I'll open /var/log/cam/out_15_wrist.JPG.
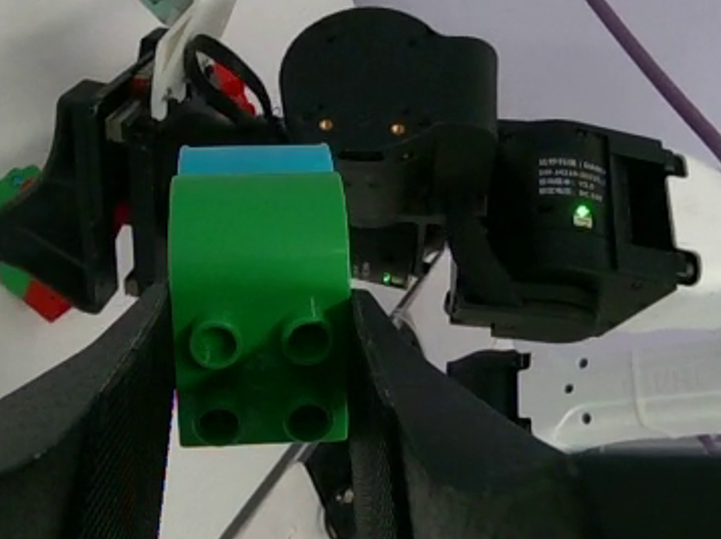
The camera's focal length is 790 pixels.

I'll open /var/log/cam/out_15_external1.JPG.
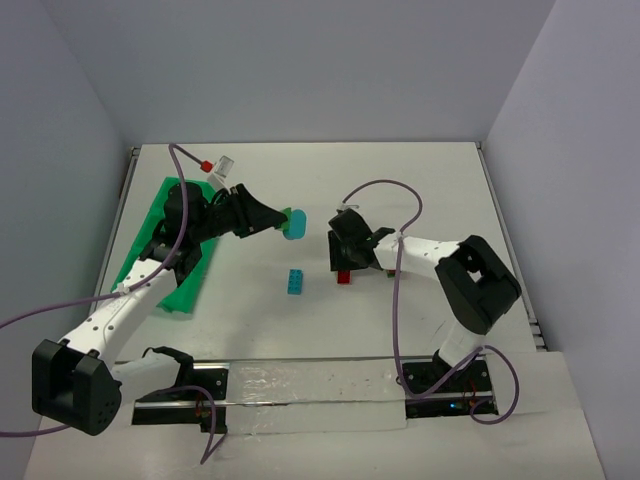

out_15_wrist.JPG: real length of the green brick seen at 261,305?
Roughly 5.7 cm.
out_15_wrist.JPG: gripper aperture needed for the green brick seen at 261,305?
Roughly 3.0 cm.
